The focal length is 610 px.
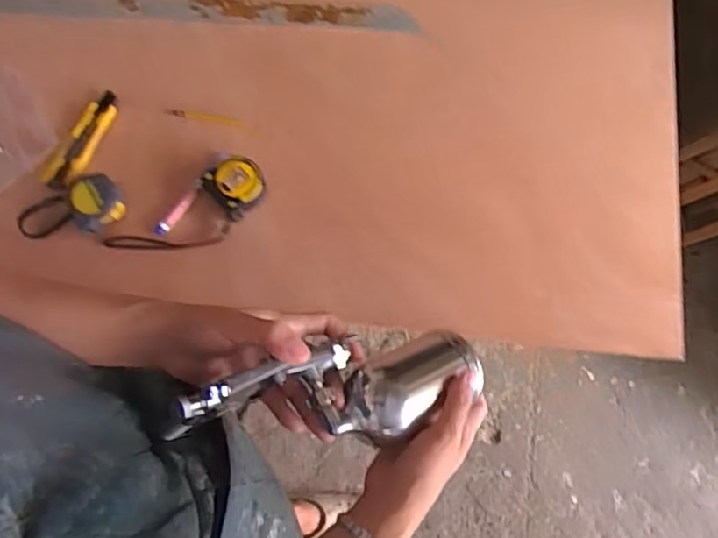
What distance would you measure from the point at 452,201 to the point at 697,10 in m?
1.162

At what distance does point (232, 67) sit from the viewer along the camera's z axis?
830 mm

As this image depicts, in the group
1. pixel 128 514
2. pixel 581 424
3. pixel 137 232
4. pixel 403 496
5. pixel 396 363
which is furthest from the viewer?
pixel 581 424

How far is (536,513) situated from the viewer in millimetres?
1373

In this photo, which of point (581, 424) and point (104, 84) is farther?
point (581, 424)

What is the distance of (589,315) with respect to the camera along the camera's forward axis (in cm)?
73.7

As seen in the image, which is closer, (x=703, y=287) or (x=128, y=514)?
(x=128, y=514)

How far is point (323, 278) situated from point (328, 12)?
374 millimetres

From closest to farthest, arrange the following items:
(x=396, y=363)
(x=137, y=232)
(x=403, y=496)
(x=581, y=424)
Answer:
(x=403, y=496) → (x=396, y=363) → (x=137, y=232) → (x=581, y=424)

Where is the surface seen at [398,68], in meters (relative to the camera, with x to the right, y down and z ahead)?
(0.054, -0.269, 0.819)

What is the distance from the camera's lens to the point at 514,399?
1438 mm

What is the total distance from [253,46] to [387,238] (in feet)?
1.074

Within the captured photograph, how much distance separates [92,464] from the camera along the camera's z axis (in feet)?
1.274

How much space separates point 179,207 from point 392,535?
1.609 feet

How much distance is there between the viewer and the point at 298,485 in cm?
141.7

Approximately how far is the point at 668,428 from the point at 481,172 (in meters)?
1.003

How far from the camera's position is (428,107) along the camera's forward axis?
796mm

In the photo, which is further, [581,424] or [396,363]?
[581,424]

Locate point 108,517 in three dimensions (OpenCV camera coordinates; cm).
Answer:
(-14.7, 14.6, 36.0)

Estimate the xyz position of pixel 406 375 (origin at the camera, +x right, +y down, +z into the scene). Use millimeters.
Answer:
(40, 89, 501)

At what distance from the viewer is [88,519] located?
0.342 m

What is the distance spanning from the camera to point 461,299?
0.749 m

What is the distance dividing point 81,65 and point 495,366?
3.505 feet
